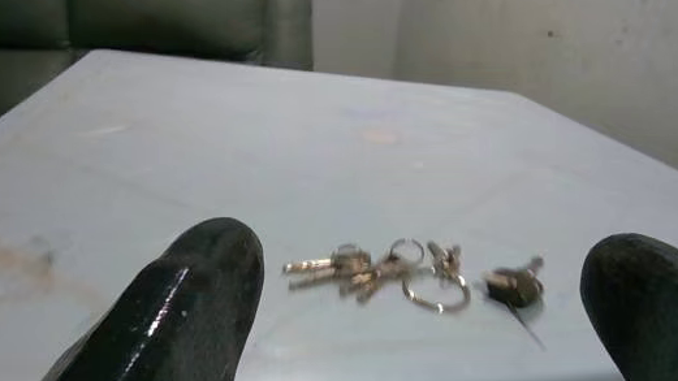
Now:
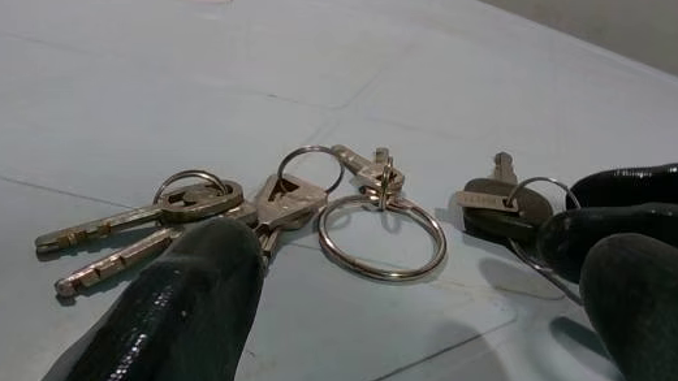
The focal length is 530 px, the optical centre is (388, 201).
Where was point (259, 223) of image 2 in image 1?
[376, 273]
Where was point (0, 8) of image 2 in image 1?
[271, 150]
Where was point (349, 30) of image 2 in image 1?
[475, 166]
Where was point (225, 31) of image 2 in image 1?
[389, 166]
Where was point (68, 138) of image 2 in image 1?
[298, 224]
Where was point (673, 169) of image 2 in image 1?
hidden
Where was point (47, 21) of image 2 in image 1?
[293, 158]
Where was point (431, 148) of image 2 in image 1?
[490, 250]
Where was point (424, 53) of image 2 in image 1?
[525, 186]
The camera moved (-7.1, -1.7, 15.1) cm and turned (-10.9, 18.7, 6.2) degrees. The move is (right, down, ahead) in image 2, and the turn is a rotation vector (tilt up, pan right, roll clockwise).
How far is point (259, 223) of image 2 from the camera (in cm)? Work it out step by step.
In image 1: (376, 273)
Lens distortion: small
With the camera's turn undone = (376, 273) rotated by (10.9, -18.7, -6.2) degrees = (199, 183)
Disparity in x = 199 - 259 = -60 px
Pixels from centre = 199 - 388 = -189 px
Depth = (focal length * move right - pixels from centre * move ahead) / disparity = (530 * (-7.1) - (-189) * 15.1) / (-60) = (-3763 - (-2853.9)) / (-60) = -909.1 / (-60) = 15.2 cm
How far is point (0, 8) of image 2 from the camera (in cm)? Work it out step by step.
In image 1: (271, 150)
Lens distortion: small
With the camera's turn undone = (271, 150) rotated by (10.9, -18.7, -6.2) degrees = (46, 55)
Disparity in y = 55 - 8 = 47 px
Pixels from centre = 55 - 201 = -146 px
Depth = (focal length * move down - pixels from centre * move ahead) / disparity = (530 * (-1.7) - (-146) * 15.1) / 47 = (-901 - (-2204.6)) / 47 = 1303.6 / 47 = 27.7 cm
